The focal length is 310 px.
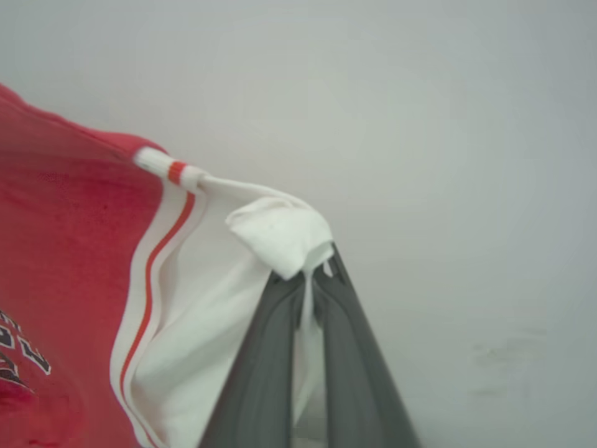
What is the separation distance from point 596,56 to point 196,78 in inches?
14.64

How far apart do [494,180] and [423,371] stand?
0.843ft

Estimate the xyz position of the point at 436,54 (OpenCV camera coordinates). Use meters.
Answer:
(0.138, -0.169, 0.293)

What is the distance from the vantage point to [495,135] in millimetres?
322

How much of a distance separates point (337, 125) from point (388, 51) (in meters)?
0.087

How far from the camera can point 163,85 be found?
1.082 feet

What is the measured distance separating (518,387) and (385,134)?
342 mm

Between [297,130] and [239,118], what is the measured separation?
0.215 ft

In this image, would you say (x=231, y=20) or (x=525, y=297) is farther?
(x=525, y=297)

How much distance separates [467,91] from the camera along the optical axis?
0.307 metres

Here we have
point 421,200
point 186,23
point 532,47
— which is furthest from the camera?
point 421,200

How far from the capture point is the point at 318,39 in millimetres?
299

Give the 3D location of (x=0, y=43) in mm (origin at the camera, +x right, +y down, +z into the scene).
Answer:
(-333, -201, 324)

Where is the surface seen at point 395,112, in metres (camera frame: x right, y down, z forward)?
(0.104, -0.120, 0.322)

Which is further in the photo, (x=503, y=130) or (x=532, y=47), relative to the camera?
(x=503, y=130)

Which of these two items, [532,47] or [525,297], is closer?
[532,47]

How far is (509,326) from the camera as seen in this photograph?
1.080 feet

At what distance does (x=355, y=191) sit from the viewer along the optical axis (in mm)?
361

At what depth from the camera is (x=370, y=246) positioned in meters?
0.388

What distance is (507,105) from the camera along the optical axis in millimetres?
309

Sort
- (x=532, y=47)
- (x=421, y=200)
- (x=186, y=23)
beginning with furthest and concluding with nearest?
(x=421, y=200)
(x=186, y=23)
(x=532, y=47)

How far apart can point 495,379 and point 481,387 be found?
0.020 m

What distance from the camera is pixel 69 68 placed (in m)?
0.330
